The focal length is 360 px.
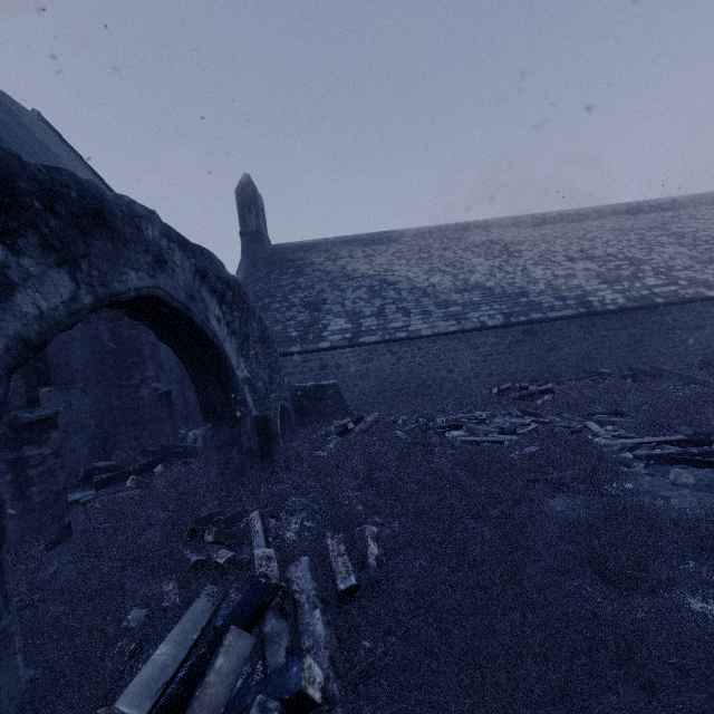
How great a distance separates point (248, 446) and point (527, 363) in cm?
1162

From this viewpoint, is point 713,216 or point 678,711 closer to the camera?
point 678,711

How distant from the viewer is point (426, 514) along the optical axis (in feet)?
14.8

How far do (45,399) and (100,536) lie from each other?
14.7 feet

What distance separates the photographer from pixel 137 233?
4.47 meters

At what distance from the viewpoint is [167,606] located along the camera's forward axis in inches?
138

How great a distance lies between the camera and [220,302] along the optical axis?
6715 millimetres

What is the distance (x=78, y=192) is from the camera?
11.8ft

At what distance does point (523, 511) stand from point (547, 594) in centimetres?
155

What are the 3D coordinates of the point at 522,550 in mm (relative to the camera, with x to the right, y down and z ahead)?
(1655, 1934, 3566)

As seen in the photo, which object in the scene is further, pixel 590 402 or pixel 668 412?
pixel 590 402

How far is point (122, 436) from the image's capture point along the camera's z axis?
391 inches

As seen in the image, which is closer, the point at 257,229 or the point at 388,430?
the point at 388,430

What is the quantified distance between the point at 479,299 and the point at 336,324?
244 inches

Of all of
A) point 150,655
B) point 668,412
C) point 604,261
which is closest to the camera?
point 150,655

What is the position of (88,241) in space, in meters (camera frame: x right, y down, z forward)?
(-2.75, -1.18, 3.66)

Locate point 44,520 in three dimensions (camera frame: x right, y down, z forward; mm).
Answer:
(-5044, 2634, 5754)

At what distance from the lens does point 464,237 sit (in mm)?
19609

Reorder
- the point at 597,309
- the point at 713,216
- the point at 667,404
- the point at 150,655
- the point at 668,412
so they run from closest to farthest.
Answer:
1. the point at 150,655
2. the point at 668,412
3. the point at 667,404
4. the point at 597,309
5. the point at 713,216

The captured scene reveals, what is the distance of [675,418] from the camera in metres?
7.35

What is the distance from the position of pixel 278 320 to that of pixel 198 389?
8.68 m

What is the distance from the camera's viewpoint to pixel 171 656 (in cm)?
269

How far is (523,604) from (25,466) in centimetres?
718
